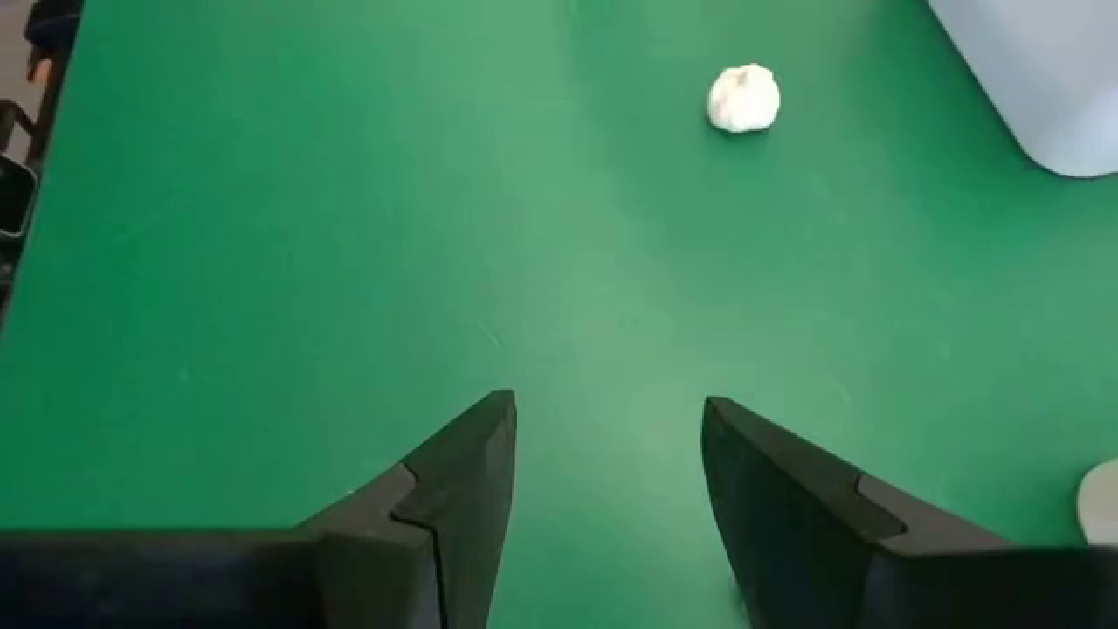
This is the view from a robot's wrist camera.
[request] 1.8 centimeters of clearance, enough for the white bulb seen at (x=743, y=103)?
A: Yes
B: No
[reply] B: No
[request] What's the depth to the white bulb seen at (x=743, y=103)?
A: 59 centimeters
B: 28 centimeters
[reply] B: 28 centimeters
